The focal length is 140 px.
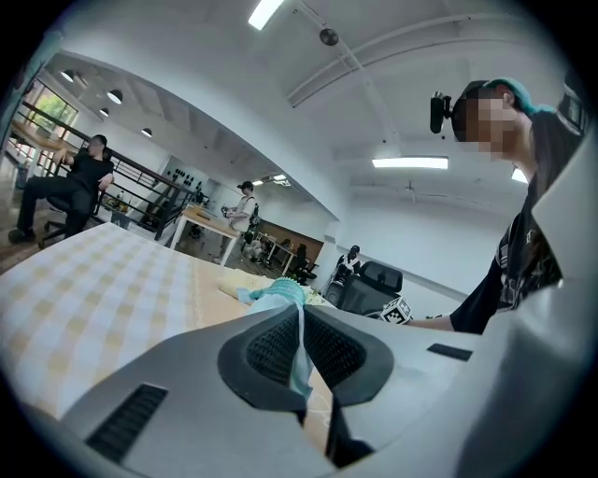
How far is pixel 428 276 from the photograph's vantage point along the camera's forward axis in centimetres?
229.7

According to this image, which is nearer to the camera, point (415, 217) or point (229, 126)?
point (229, 126)

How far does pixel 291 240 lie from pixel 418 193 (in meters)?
4.033

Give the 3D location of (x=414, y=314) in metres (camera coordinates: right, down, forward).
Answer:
(2.415, 1.574, 2.250)

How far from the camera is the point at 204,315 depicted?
0.282 meters

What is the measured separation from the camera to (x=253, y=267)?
3478 mm

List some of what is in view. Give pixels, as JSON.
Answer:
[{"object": "pouch", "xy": [277, 293]}]

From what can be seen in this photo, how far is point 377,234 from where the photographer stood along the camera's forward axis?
3.305 m

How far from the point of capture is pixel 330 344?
75 millimetres

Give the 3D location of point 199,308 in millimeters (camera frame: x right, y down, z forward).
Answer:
(-249, 176, 292)

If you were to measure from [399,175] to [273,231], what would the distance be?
4748mm

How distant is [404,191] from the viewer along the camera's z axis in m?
2.831

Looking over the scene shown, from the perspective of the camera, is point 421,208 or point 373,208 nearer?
point 421,208

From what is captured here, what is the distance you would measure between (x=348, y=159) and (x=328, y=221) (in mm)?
1924

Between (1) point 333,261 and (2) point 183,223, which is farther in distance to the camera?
(1) point 333,261

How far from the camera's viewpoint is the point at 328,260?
400.3 cm

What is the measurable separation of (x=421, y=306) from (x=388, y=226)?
200.4 cm

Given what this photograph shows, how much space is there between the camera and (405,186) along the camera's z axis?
9.010ft
